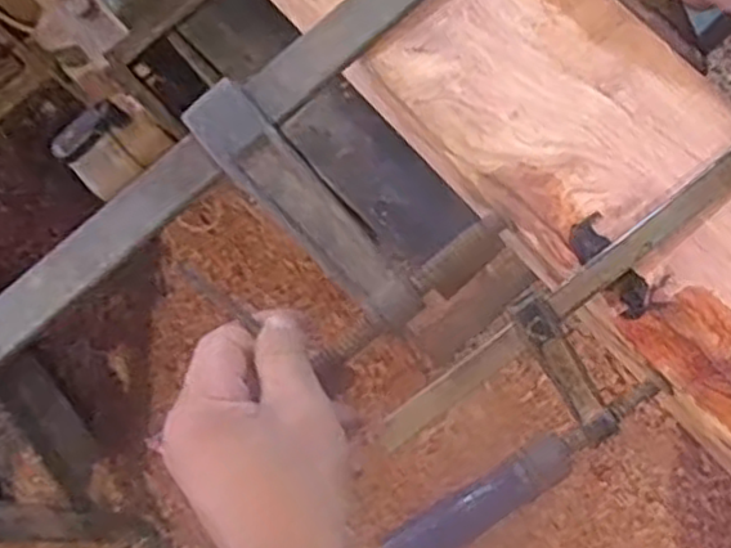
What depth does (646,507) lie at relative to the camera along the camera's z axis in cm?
128.1

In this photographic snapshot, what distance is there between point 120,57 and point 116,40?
14mm

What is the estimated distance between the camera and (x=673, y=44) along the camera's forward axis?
1.334 feet

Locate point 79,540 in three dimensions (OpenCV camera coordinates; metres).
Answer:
(-0.379, 0.372, 1.254)

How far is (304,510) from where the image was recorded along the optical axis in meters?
0.37

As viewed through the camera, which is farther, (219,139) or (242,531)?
(219,139)

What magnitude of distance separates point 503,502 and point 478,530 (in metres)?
0.02

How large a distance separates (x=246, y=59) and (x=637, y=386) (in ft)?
1.78

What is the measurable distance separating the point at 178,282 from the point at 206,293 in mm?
52

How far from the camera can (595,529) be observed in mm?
1297

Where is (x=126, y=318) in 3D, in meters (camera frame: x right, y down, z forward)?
(-0.415, 0.086, 1.664)

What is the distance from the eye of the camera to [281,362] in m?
0.41

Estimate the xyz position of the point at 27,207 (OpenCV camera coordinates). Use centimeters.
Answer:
(-59.1, -11.5, 172.5)

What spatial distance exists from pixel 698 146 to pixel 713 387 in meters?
0.12

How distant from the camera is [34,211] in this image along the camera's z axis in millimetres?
1729

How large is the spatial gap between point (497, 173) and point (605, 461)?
3.376ft

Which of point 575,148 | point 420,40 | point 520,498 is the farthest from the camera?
point 420,40

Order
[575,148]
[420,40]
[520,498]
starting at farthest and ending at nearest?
1. [420,40]
2. [575,148]
3. [520,498]

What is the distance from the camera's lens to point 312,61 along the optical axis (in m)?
0.47

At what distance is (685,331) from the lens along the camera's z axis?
367mm

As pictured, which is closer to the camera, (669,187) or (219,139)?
(669,187)

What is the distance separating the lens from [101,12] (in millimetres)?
751
